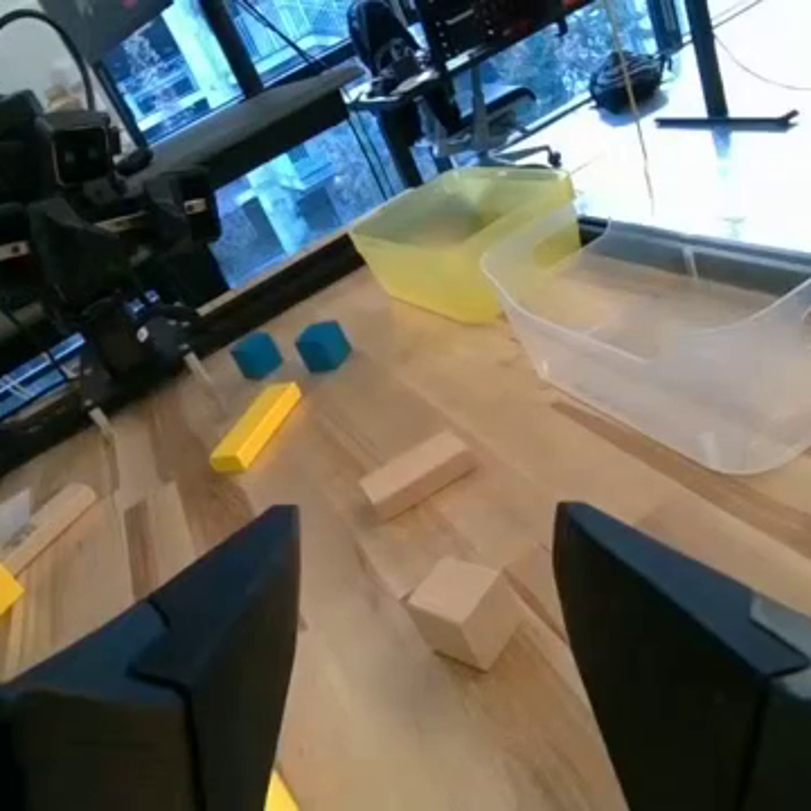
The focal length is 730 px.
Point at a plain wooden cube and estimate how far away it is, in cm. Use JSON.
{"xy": [460, 600], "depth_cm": 29.2}
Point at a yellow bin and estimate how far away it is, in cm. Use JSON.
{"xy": [406, 248], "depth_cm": 57.0}
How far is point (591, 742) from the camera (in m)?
0.251
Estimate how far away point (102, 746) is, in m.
0.045
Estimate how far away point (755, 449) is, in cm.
31.3
